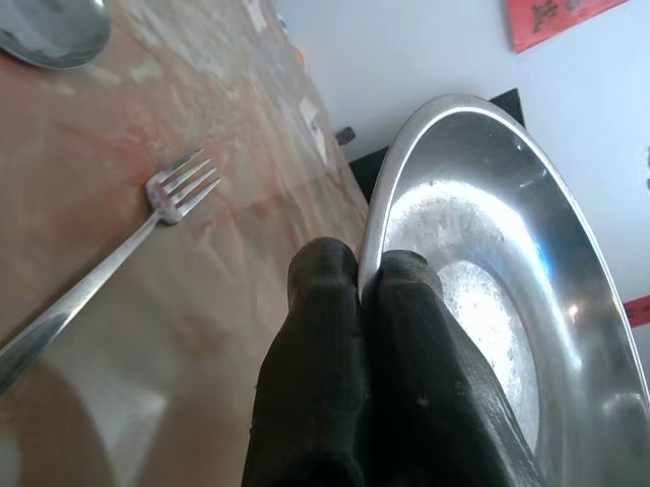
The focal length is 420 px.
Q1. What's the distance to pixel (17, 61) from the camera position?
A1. 13.5 cm, roughly.

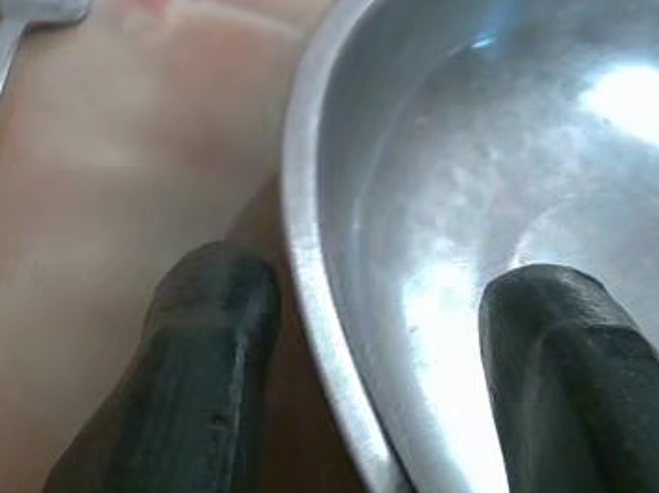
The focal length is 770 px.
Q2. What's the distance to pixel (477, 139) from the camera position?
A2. 17.6 cm, roughly.

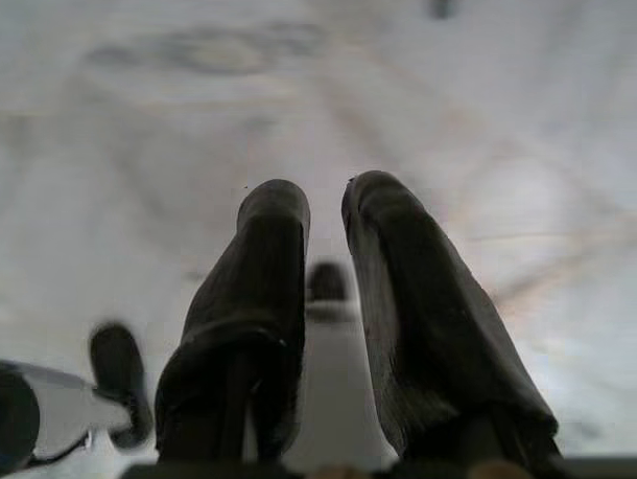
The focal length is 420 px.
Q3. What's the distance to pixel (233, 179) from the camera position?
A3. 64.7 cm, roughly.

